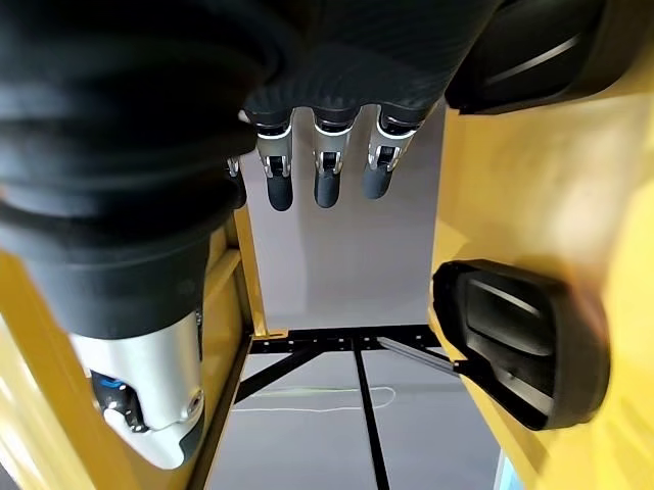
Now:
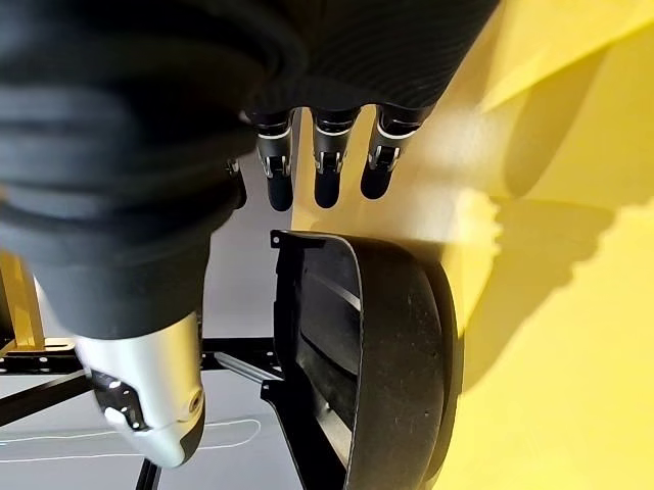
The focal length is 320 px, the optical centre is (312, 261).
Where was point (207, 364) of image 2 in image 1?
[372, 346]
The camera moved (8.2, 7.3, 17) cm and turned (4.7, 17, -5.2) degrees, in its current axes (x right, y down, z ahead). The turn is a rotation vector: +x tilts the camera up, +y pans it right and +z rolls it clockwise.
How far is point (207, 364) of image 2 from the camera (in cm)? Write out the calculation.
Match in image 1: (372, 346)
Lens distortion: small
With the camera's turn undone = (372, 346) rotated by (-4.7, -17, 5.2) degrees = (267, 375)
Parallax in x = 267 - 207 = 60 px
Pixels from centre = 267 - 312 = -45 px
Depth = (focal length × move right - pixels from centre × move ahead) / parallax = (320 × 8.2 - (-45) × 17) / 60 = (2624 - (-765)) / 60 = 3389 / 60 = 56.5 cm
